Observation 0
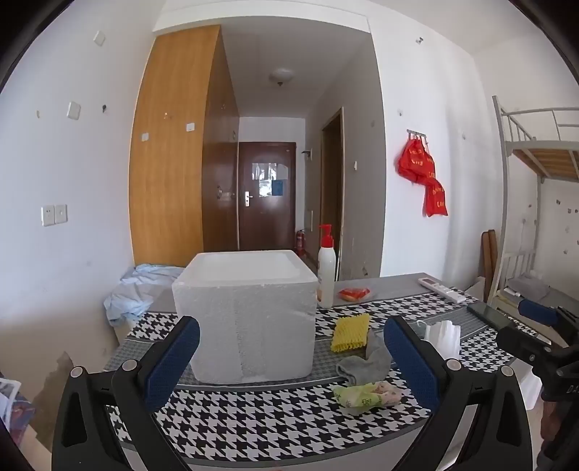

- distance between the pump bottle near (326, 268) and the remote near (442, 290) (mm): 378
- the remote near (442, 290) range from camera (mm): 545
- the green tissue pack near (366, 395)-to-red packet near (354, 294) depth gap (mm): 335
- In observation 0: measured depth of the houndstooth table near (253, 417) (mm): 222
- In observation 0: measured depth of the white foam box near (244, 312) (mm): 250
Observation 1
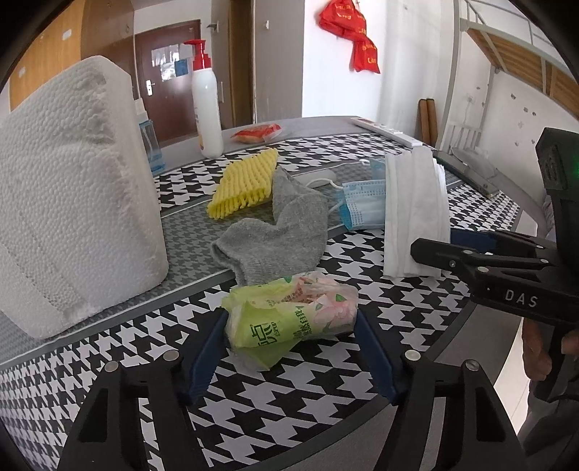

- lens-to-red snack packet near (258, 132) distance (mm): 337
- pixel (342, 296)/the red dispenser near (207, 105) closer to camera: pixel (342, 296)
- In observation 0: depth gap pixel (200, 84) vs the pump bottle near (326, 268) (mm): 646
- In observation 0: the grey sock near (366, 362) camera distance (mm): 301
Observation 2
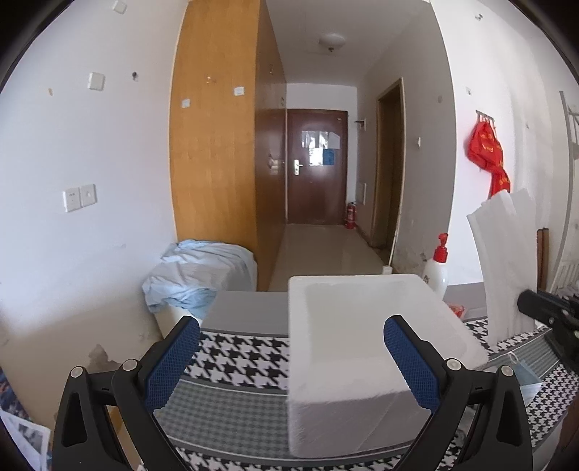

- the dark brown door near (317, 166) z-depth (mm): 3497
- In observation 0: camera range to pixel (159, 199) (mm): 1302
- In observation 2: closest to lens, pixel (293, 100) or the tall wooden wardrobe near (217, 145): tall wooden wardrobe near (217, 145)
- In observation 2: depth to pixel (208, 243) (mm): 1366
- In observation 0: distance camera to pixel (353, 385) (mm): 264
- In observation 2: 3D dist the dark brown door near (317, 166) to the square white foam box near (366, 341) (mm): 3570
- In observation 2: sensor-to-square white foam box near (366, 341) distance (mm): 295
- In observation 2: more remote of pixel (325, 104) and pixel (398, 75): pixel (325, 104)
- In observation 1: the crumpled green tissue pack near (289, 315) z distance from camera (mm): 100
